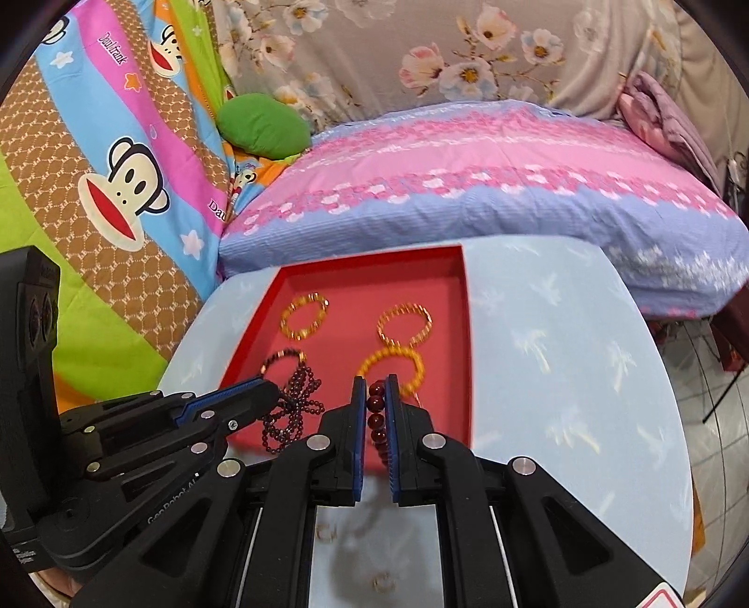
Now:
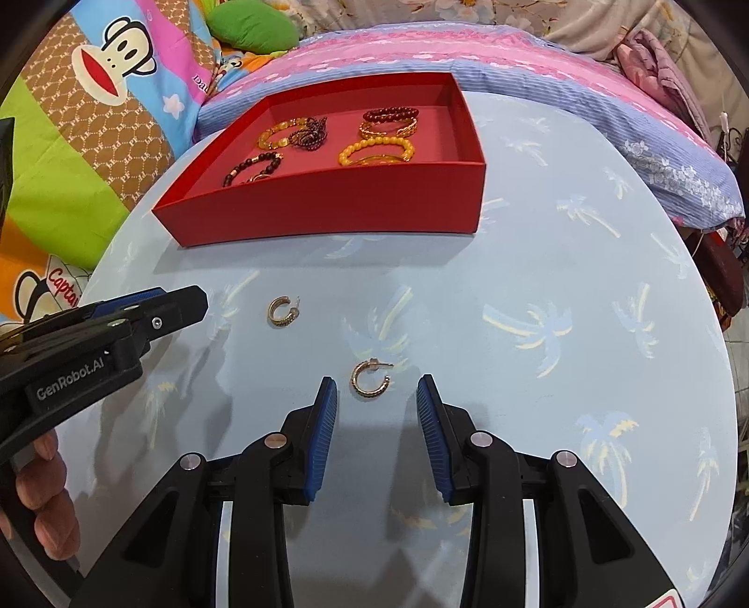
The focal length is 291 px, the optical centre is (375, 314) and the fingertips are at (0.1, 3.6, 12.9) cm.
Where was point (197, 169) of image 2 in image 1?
[239, 362]
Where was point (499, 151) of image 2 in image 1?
[504, 358]
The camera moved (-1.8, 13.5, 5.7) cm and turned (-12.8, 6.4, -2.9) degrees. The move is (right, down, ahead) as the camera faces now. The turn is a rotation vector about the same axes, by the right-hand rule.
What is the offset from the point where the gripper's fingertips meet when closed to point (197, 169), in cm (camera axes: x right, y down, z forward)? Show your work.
Same point in image 1: (239, 362)
Lens distortion: too large to triangulate
Estimated depth ≈ 21.0 cm
Right of the camera ≈ -16.7 cm
Down from the camera ≈ -13.7 cm
From the fingertips = (right, down, depth) − fingertips = (-16.7, -13.7, 21.0) − (0.1, 3.6, 12.9) = (-16.8, -17.3, 8.1) cm
Between the fingers? no
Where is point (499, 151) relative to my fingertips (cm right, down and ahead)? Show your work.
Same point in image 1: (504, 358)
Lens distortion: too large to triangulate
Estimated depth ≈ 21.5 cm
Right of the camera ≈ 11.1 cm
Down from the camera ≈ -14.8 cm
From the fingertips = (right, down, depth) − fingertips = (11.1, -14.8, 21.5) − (0.1, 3.6, 12.9) = (11.0, -18.4, 8.6) cm
Between the fingers? no
